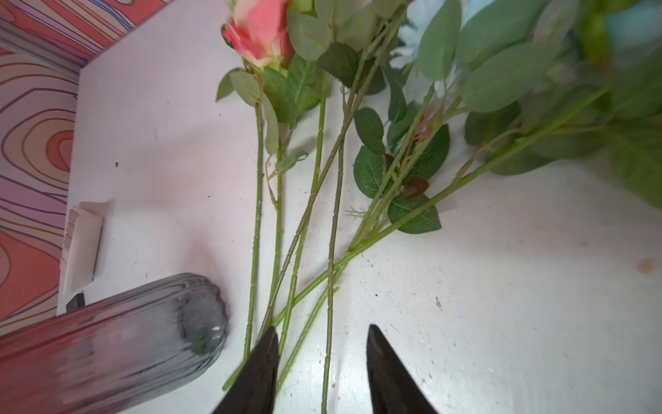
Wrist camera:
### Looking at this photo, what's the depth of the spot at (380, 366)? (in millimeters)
72 mm from the camera.

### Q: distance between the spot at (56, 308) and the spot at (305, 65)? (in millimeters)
Best guess: 714 mm.

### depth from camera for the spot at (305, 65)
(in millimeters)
It's 223 mm away.

